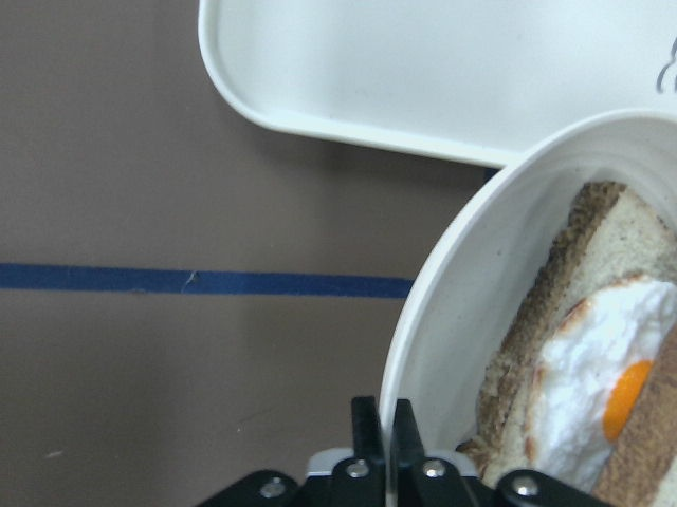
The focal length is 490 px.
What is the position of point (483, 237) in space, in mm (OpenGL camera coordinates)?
(46, 6, -158)

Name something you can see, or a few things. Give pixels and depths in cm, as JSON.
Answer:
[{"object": "egg-topped slice", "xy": [592, 370], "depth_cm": 16.1}]

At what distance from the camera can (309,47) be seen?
0.20 metres

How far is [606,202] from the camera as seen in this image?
0.17 meters

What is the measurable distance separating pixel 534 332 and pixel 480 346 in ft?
0.06

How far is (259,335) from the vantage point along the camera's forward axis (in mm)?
219

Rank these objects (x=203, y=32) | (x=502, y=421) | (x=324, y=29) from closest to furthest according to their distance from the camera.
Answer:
1. (x=502, y=421)
2. (x=203, y=32)
3. (x=324, y=29)

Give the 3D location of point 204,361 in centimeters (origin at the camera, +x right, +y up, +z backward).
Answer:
(-6.0, -4.6, -21.4)

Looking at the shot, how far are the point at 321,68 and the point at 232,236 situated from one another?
0.264 ft

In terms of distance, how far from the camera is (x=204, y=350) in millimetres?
213

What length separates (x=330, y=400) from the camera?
0.23 m

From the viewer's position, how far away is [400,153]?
0.740ft

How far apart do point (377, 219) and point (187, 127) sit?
9.1 cm

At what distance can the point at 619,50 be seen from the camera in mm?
249

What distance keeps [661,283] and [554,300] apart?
3.7cm

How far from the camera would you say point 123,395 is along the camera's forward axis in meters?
0.21

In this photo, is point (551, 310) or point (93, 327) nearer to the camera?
point (551, 310)

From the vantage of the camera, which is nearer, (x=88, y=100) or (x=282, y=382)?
(x=88, y=100)
